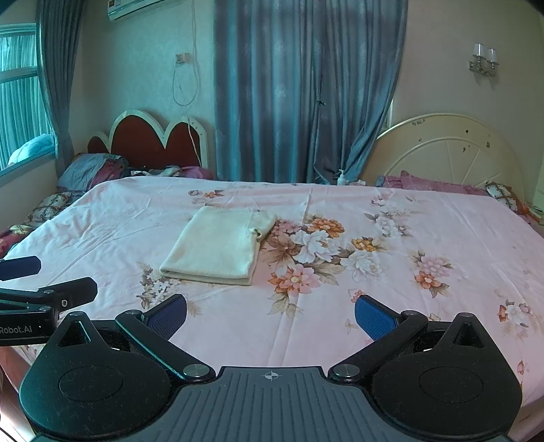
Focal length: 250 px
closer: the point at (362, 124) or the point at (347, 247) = the point at (347, 247)
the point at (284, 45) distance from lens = 1.5 metres
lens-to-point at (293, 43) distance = 1.5 metres
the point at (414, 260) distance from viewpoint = 0.5 metres
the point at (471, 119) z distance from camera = 1.5 metres
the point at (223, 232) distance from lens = 0.6 metres
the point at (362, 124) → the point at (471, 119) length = 1.0 metres
